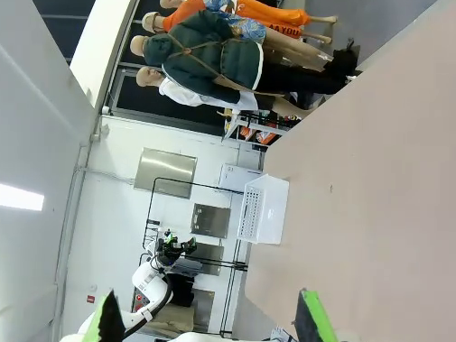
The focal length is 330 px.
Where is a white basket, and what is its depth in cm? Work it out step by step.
Location: (264, 203)
Endpoints: (258, 242), (268, 175)
Apparent size = √((268 - 258)² + (242 - 175)²) = 68 px
Real size ≈ 19.9 cm
Depth = focal length · real size / apparent size = 330 · 19.9 / 68 = 96.6 cm
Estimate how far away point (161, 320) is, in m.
3.86
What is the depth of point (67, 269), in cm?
399.1
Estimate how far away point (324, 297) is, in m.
0.63
